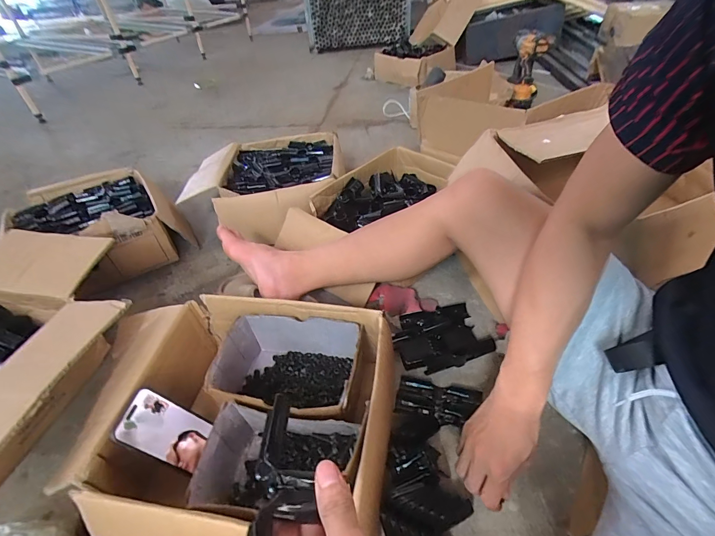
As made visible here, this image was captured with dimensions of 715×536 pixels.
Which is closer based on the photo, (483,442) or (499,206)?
(483,442)

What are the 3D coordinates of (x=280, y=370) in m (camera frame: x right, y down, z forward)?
(-0.133, 0.176, 0.607)

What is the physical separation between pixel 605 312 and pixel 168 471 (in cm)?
59.3

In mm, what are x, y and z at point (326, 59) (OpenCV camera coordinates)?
(-210, -1413, 2392)

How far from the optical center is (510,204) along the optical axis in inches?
20.04

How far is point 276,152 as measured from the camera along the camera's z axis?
3.515ft

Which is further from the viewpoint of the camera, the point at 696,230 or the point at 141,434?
the point at 696,230

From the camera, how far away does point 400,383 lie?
0.587 meters

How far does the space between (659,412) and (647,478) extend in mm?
65

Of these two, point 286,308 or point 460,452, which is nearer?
point 460,452

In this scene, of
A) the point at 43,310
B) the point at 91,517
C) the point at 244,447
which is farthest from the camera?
the point at 43,310

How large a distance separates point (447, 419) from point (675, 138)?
0.436 m

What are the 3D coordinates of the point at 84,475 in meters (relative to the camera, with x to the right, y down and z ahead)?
(-0.305, 0.232, 0.395)

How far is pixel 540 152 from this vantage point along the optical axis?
2.025 feet

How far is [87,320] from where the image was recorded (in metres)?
0.547

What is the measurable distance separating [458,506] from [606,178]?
0.408m

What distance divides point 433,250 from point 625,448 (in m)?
0.340

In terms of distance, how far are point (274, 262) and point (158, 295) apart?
32.4 centimetres

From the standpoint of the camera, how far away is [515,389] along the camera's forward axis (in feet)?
1.408

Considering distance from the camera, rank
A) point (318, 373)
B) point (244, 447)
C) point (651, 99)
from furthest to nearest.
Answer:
point (318, 373), point (244, 447), point (651, 99)

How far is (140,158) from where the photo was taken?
4.540 ft

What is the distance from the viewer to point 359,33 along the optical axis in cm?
248.3

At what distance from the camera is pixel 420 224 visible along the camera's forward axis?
57.2cm
